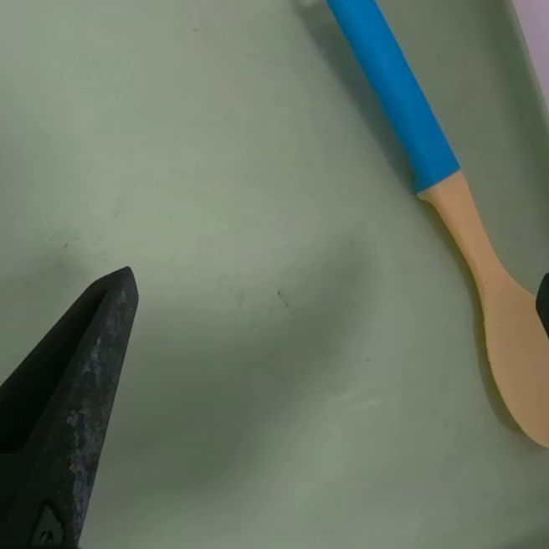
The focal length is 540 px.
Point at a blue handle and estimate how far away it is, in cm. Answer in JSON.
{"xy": [407, 120], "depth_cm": 17.6}
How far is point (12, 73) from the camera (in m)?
0.17
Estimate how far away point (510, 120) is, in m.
0.20
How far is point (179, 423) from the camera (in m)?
0.17
